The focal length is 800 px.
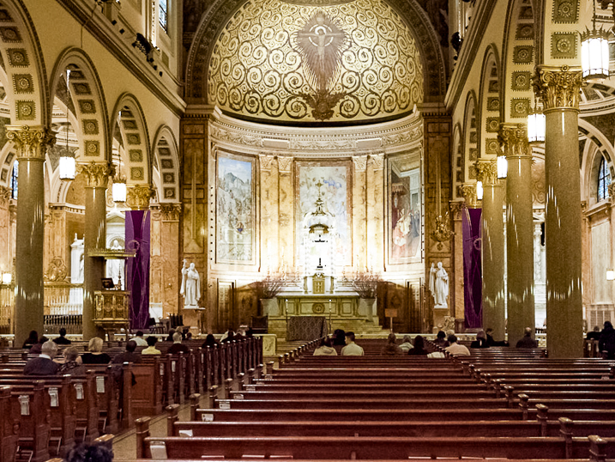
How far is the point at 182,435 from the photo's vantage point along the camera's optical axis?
5717 mm

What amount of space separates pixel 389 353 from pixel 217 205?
17.3 m

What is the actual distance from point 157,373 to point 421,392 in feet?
19.8

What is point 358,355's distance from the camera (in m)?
14.2

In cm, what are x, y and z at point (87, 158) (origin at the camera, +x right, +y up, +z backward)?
(-623, 205, -2262)

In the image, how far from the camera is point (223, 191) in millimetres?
32594

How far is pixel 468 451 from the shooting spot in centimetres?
512

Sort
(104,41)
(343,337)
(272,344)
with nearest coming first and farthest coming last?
(343,337) → (104,41) → (272,344)

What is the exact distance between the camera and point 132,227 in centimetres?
2649

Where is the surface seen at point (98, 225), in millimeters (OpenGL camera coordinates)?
(-5984, 158, -22852)

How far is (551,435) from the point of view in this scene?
585 centimetres

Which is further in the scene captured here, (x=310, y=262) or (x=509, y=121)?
(x=310, y=262)

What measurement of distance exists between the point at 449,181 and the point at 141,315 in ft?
41.1

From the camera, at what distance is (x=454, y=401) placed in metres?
7.26

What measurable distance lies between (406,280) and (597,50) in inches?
839

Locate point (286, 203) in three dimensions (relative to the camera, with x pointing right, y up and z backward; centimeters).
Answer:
(-89, 120, -3459)

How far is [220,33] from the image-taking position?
102ft

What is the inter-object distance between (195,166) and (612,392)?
82.0 feet

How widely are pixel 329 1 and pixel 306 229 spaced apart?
31.1 ft

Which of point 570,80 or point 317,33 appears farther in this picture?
point 317,33

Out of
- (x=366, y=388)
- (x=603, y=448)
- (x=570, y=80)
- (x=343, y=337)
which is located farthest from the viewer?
(x=343, y=337)

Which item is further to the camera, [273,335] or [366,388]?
[273,335]

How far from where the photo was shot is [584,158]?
30.9 meters
